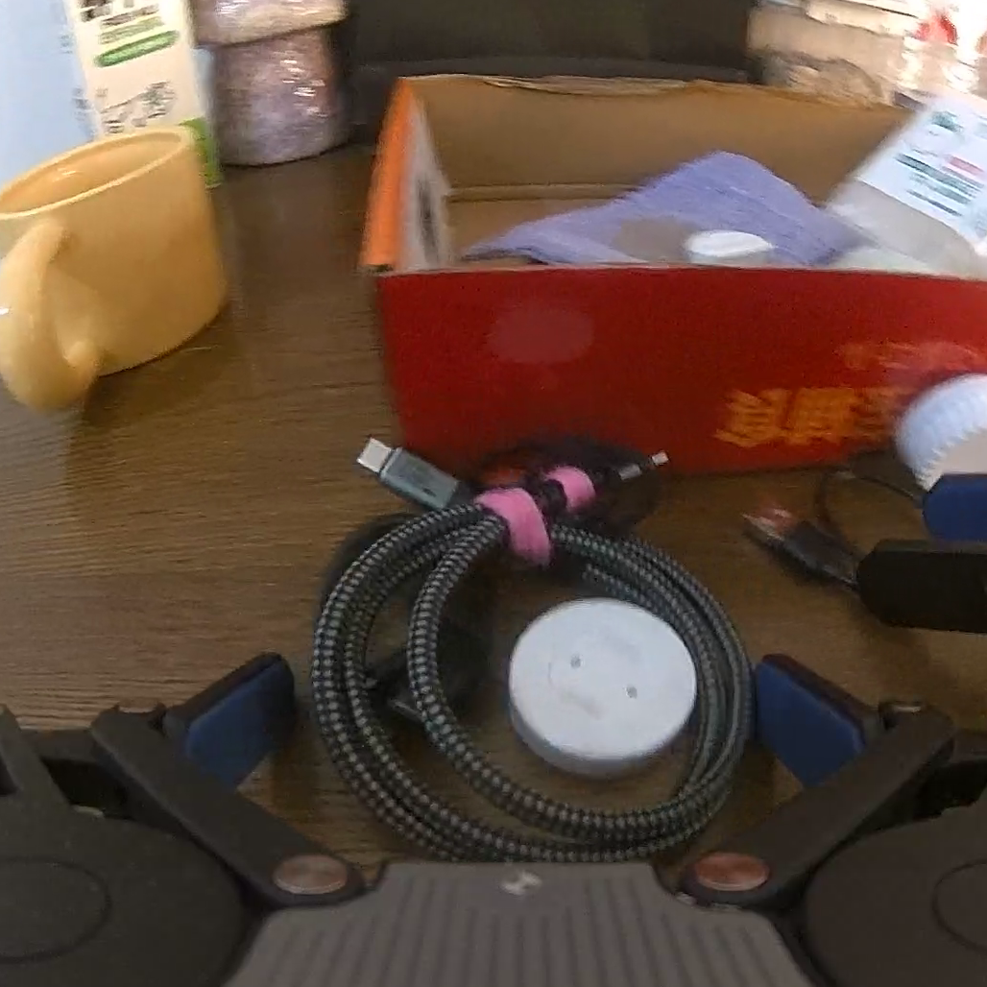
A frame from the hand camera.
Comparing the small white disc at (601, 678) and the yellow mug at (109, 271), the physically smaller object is the small white disc.
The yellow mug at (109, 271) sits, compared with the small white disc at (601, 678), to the left in the photo.
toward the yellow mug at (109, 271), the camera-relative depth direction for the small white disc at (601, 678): farther
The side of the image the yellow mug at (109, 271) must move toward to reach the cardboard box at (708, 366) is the right.
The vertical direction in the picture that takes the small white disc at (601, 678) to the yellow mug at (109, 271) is up.
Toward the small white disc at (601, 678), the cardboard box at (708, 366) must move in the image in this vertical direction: down.
